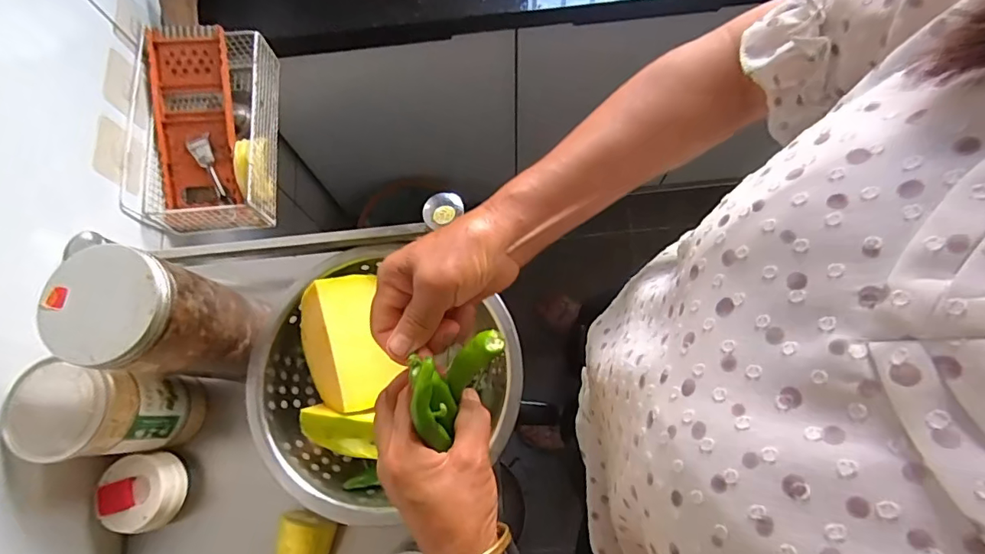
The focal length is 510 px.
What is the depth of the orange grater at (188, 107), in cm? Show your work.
Opposite edges: (184, 28), (202, 207)
True size ≈ 23.2 cm
Size in the image = √((202 - 184)² + (207 - 28)²) = 180 px
Distance = focal length · true size / size in the image = 510 · 23.2 / 180 = 65.7 cm
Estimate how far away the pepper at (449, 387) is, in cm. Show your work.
Opposite edges: (495, 329), (428, 447)
True size ≈ 8.6 cm
Size in the image = √((495 - 428)² + (447 - 329)²) = 136 px
Distance = focal length · true size / size in the image = 510 · 8.6 / 136 = 32.2 cm
